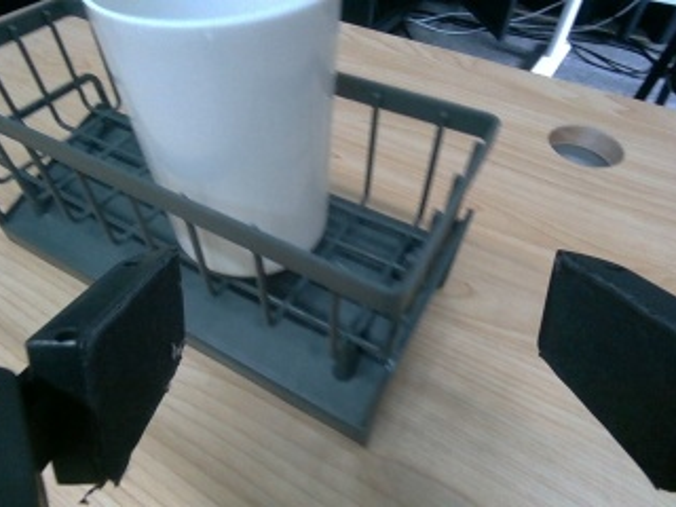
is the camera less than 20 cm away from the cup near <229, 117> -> Yes
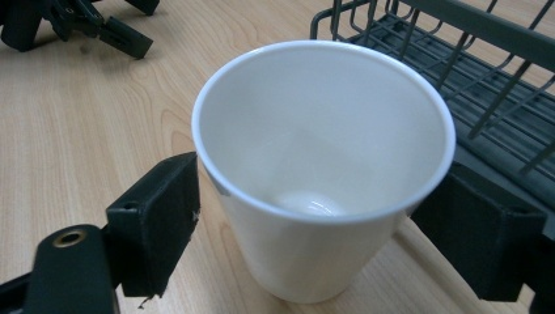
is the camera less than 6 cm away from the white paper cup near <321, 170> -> No
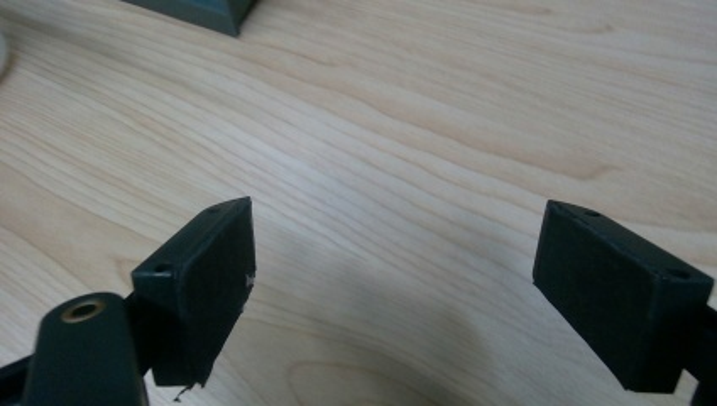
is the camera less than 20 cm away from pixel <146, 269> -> Yes
